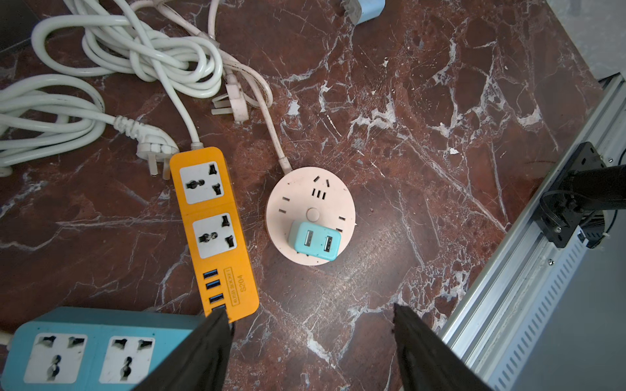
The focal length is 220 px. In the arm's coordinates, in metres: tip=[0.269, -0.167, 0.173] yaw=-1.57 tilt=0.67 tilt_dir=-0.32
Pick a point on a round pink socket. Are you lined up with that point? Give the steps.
Round pink socket: at (305, 193)
Where the gripper would land if it went straight down: (276, 265)
Offset right in the image ~ 0.026 m
Offset up in the image ~ 0.075 m
Image right, in the arm's axes = (cos(yaw), sin(yaw)) = (cos(-1.57), sin(-1.57)) = (0.001, -1.000)
Image up, in the arm's axes = (-sin(yaw), cos(yaw)) = (1.000, 0.001)
Move = offset right * image right + offset up * image up = 0.026 * (0.001, -1.000) + 0.075 * (1.000, 0.001) = (0.075, -0.026) m
New position = tip + move = (0.269, -0.167) + (0.075, -0.026) = (0.344, -0.193) m
Distance to move = sqrt(0.075**2 + (-0.026)**2) = 0.079 m
Lined up (within 0.02 m)? 0.079 >= 0.02, so no
